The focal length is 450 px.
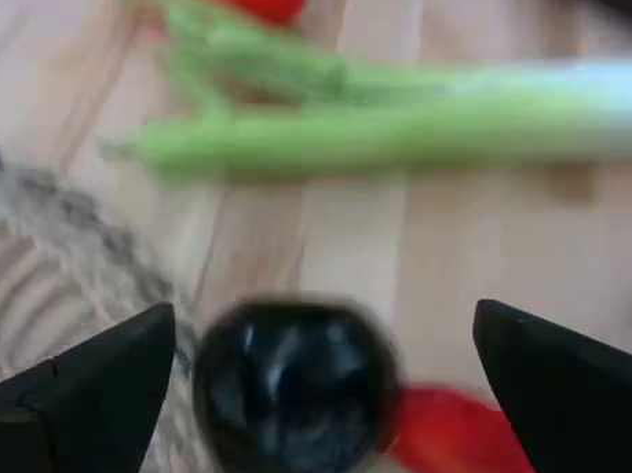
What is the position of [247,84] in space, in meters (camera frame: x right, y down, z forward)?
(-0.034, -0.074, 0.215)

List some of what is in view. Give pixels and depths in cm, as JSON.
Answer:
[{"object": "dark round fruit", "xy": [293, 389], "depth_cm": 11.1}]

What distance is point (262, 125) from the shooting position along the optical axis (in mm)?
150

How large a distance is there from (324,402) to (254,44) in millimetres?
138

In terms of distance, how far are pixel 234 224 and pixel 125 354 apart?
0.393ft

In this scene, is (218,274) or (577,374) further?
(218,274)

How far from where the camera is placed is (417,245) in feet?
0.643

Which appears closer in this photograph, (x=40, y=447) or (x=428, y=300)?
(x=40, y=447)

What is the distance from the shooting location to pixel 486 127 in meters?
0.184

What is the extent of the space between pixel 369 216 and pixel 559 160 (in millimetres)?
99

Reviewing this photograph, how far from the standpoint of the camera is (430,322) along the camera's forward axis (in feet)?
0.592

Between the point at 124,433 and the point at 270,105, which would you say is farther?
the point at 270,105

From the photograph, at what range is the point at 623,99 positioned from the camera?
0.191m

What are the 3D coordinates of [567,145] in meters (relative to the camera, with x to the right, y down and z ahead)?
(0.104, -0.038, 0.192)

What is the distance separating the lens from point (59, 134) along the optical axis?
0.691 ft

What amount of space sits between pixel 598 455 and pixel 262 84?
0.185 meters

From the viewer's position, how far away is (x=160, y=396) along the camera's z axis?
94mm

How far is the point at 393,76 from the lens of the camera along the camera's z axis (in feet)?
0.649
